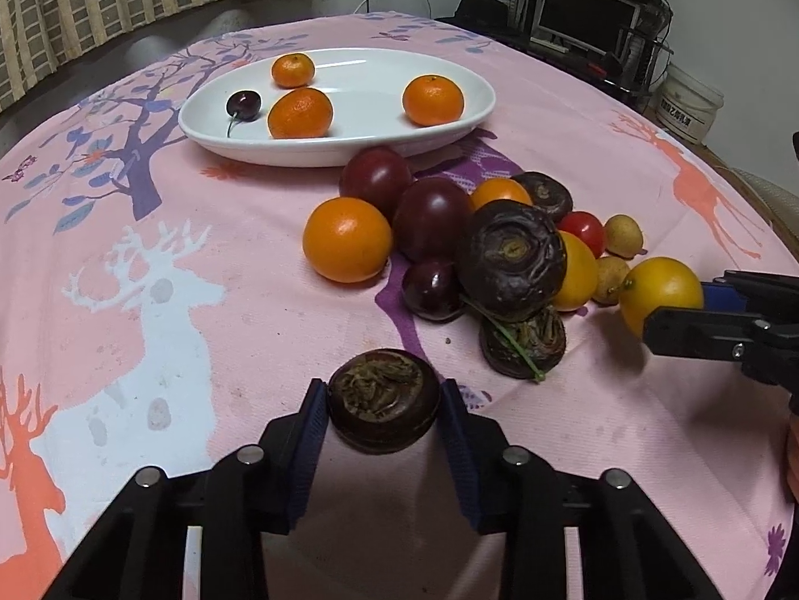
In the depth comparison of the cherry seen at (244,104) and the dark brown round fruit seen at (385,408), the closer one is the dark brown round fruit.
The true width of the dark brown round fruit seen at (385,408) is 3.5 centimetres.
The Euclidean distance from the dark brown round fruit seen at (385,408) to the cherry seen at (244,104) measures 25.3 centimetres.
